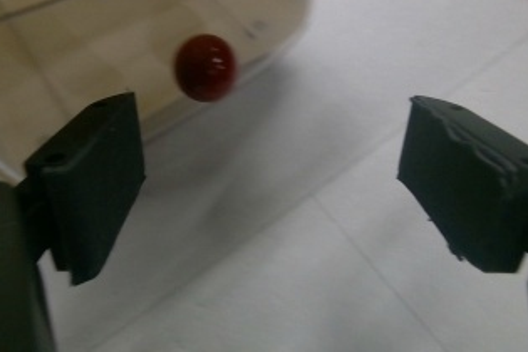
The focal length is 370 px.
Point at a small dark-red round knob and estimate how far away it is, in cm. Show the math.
Location: (205, 61)
Endpoints: (205, 34), (205, 101)
Apparent span = 101 - 34 = 67 px
Actual span ~ 1.7 cm
Depth = focal length * actual span / apparent span = 370 * 1.7 / 67 = 9.4 cm
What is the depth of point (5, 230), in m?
0.061
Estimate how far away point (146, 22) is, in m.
0.156
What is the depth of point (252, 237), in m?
0.130
